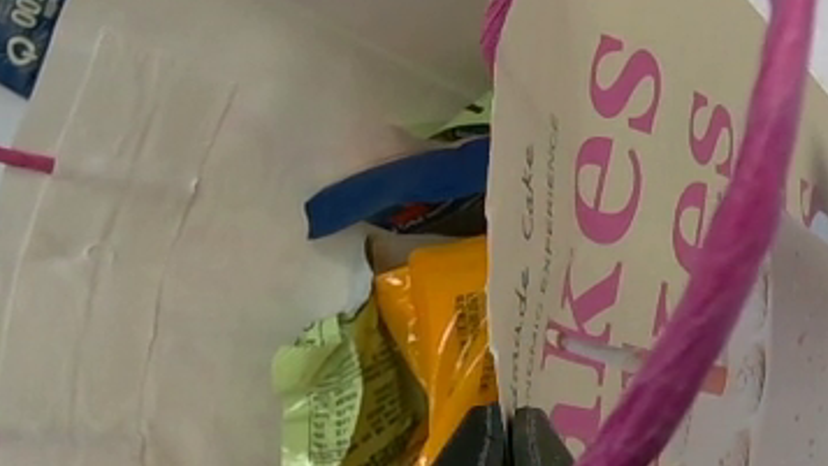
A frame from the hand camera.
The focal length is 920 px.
Ignoring sideways offset, the green packet at (342, 383) is ahead of the fingertips along the approach axis by 7.7 cm.
The left/right gap between the gripper fingers and the green packet at (342, 383) measures 5.1 cm to the left.
